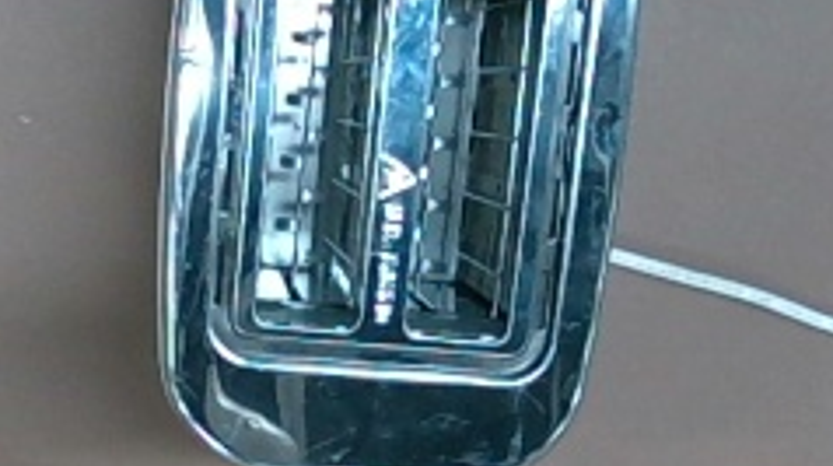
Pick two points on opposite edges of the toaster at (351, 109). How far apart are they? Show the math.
True size ≈ 15.4 cm
Edge pixels: (170, 92), (622, 135)
Size in pixels = √((622 − 170)² + (135 − 92)²) = 454 px
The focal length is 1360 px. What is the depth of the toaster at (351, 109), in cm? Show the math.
Distance from the camera = focal length × true size / size in pixels = 1360 × 15.4 / 454 = 46.1 cm
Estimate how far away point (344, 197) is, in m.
0.50
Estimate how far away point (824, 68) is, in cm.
63.8
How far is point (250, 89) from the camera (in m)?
0.45
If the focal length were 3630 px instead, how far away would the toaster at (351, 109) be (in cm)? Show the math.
Distance from the camera = focal length × true size / size in pixels = 3630 × 15.4 / 454 = 123.1 cm
